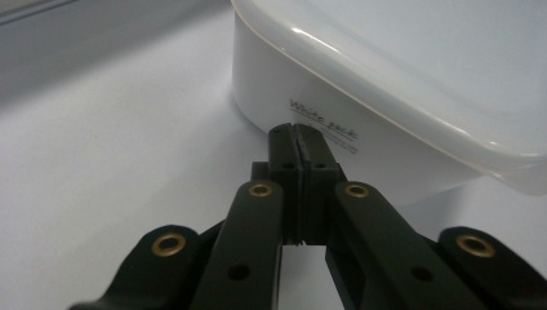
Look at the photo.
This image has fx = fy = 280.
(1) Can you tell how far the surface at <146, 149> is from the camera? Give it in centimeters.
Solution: I'd say 11.9 centimeters.
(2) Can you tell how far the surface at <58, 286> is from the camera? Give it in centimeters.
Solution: I'd say 9.1 centimeters.
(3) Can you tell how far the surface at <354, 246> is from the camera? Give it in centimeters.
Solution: I'd say 6.4 centimeters.
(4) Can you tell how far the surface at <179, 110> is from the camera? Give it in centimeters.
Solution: I'd say 13.1 centimeters.
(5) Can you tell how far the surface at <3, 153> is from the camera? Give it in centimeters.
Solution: I'd say 10.7 centimeters.
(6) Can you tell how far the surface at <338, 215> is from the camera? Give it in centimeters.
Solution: I'd say 7.3 centimeters.
